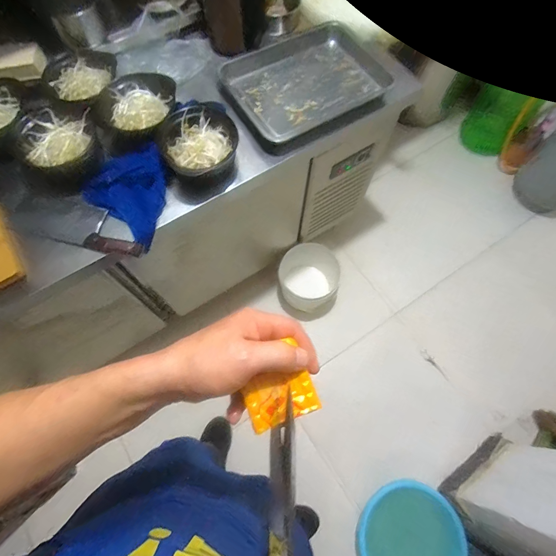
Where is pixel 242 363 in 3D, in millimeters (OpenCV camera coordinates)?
(-28, 68, 270)

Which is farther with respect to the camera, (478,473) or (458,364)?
(458,364)

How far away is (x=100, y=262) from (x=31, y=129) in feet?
1.074

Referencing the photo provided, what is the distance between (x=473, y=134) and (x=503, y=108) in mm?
155

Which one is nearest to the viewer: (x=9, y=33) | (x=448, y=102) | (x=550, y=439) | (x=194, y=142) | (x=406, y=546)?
(x=194, y=142)

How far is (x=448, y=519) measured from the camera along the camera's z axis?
1.092m

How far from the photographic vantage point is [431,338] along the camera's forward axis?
54.67 inches

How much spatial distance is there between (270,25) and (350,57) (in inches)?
9.53

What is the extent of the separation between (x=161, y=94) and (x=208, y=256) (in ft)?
1.450

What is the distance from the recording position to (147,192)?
73.8 cm

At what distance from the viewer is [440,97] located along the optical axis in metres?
1.603

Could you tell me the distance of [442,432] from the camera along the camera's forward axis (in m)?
1.282

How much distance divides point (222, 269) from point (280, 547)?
95.5cm

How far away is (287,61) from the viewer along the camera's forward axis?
0.911m

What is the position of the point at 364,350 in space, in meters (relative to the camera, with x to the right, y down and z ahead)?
(0.366, 0.307, 1.436)

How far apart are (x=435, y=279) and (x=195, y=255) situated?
1.055 m

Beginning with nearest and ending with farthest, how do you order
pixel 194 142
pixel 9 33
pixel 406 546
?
pixel 194 142 → pixel 9 33 → pixel 406 546

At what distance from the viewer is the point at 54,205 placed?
74.6 cm

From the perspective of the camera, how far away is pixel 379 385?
139.6cm

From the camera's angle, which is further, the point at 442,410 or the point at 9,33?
the point at 442,410

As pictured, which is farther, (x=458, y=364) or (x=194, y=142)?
(x=458, y=364)

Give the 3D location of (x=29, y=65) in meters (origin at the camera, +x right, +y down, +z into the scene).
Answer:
(-0.584, -0.500, 0.796)

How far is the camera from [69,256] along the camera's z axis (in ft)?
2.294
